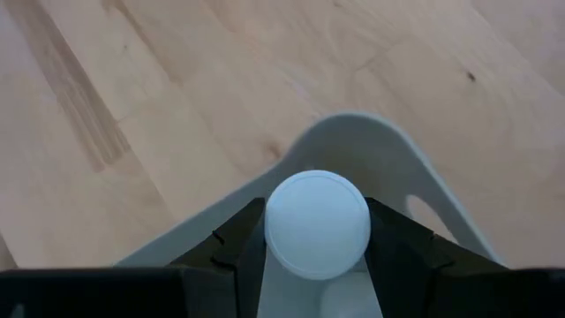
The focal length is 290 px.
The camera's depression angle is 79°.
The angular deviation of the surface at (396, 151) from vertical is 87°.
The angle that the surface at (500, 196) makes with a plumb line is 90°.
